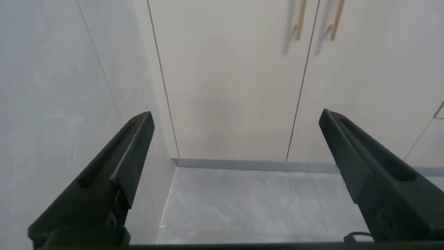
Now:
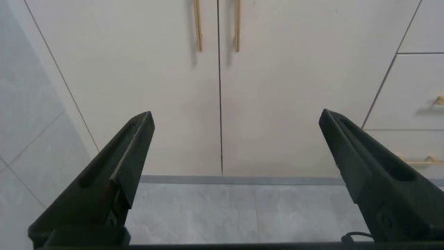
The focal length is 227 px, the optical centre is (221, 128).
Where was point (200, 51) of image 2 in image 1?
[297, 39]
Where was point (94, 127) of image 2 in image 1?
[177, 112]
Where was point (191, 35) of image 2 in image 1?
[290, 25]
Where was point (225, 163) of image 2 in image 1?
[291, 147]
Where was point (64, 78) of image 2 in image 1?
[162, 65]
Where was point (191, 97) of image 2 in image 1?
[275, 83]
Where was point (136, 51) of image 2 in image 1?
[235, 40]
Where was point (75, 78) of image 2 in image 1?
[172, 66]
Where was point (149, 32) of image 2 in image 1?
[252, 22]
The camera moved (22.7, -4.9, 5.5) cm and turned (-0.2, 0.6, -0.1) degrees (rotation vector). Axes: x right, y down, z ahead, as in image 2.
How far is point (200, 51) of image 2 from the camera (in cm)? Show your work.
Match in image 1: (297, 39)
Lens distortion: small
With the camera's turn undone = (297, 39) rotated by (0.2, -0.6, 0.1) degrees = (295, 39)
Disparity in x = 295 - 200 = 95 px
Pixels from centre = 295 - 221 = 74 px
Depth = (focal length * move right - pixels from centre * move ahead) / disparity = (227 * 22.7 - 74 * 5.5) / 95 = (5152.9 - 407) / 95 = 4745.9 / 95 = 50.0 cm
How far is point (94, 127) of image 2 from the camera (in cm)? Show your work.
Match in image 1: (177, 112)
Lens distortion: small
With the camera's turn undone = (177, 112) rotated by (0.2, -0.6, 0.1) degrees = (175, 111)
Disparity in x = 175 - 94 = 81 px
Pixels from centre = 175 - 221 = -46 px
Depth = (focal length * move right - pixels from centre * move ahead) / disparity = (227 * 22.7 - (-46) * 5.5) / 81 = (5152.9 - (-253)) / 81 = 5405.9 / 81 = 66.7 cm
